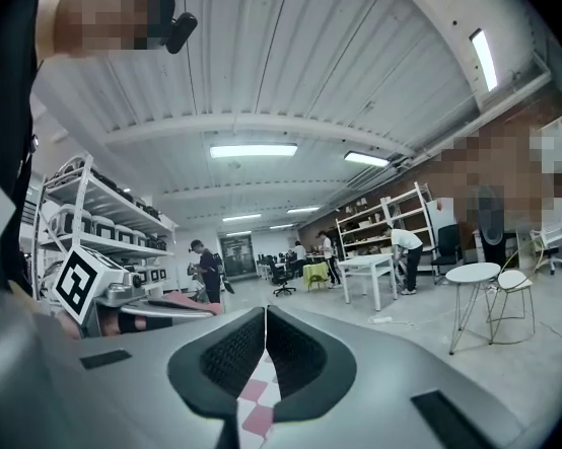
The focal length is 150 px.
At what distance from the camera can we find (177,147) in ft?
6.127

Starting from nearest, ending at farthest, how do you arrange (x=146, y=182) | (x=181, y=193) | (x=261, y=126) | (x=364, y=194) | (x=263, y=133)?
1. (x=261, y=126)
2. (x=263, y=133)
3. (x=146, y=182)
4. (x=181, y=193)
5. (x=364, y=194)

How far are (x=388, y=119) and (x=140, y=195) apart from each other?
5.156 meters

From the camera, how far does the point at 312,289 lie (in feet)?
12.975

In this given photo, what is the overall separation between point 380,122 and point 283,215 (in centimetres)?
394.4

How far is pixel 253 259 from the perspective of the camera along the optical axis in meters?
5.173

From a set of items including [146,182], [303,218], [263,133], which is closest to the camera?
[263,133]

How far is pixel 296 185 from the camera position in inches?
157.62

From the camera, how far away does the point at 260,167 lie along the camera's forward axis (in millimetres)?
3026

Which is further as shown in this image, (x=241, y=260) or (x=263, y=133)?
(x=241, y=260)

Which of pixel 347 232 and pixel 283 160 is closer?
pixel 283 160

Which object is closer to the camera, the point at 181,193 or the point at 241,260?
the point at 181,193

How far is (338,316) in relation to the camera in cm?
212.6

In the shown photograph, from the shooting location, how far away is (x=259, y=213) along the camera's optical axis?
5.017 meters

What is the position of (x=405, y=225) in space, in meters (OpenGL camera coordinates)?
(3.258, 0.005, -3.491)

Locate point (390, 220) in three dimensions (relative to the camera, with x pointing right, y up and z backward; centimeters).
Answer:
(269.5, 12.1, -342.5)

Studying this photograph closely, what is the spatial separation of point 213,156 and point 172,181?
1568 mm

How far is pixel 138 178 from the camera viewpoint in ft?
7.097

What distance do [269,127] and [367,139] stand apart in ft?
5.718

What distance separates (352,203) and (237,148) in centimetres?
441.4

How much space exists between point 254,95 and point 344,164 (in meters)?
2.705

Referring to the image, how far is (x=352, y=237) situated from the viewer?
5082 millimetres

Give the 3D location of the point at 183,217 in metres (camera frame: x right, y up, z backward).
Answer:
(-3.248, 0.266, -4.517)
